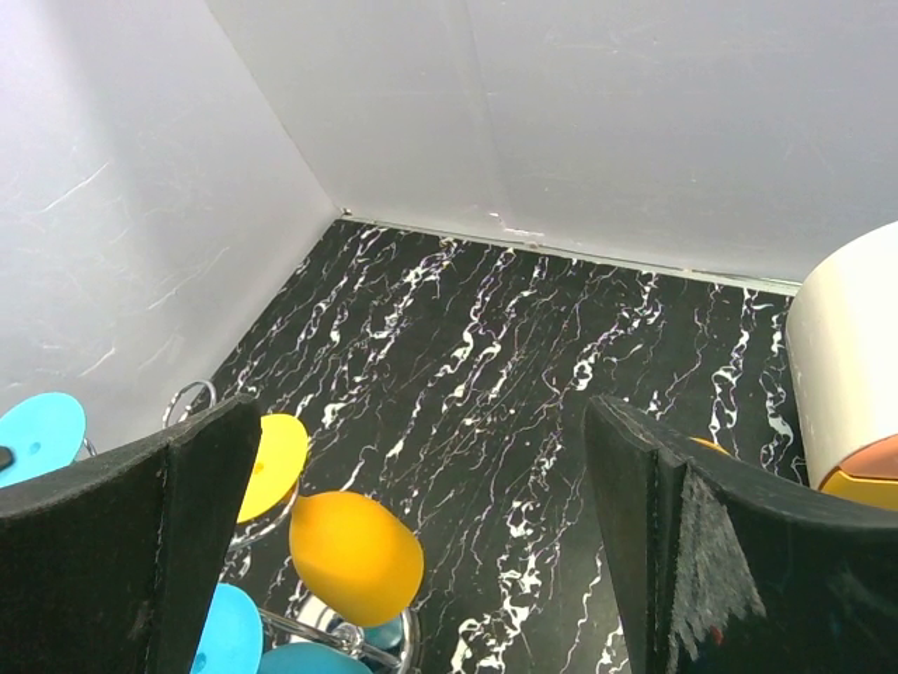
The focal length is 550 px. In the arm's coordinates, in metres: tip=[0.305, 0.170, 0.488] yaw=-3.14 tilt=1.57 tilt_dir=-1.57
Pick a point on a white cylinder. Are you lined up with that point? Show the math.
White cylinder: pixel (843, 315)
Spot straight below the gripper: below the image
Gap right in the image ≈ 0.229 m
Gap up in the image ≈ 0.182 m
Image right, in the arm's axes = (cos(yaw), sin(yaw)) = (cos(-3.14), sin(-3.14)) = (-1.000, -0.002)
Image up, in the arm's axes = (-sin(yaw), cos(yaw)) = (0.002, -1.000)
Move = gap right × image right + gap up × image up = 0.229 × (-1.000, -0.002) + 0.182 × (0.002, -1.000) = (-0.229, -0.182) m
Target = tip + move = (0.305, 0.170) + (-0.229, -0.182) = (0.076, -0.012) m
Length of the move = √((-0.229)² + (-0.182)²) = 0.293 m
Lined up (within 0.02 m)? 0.293 ≥ 0.02, so no
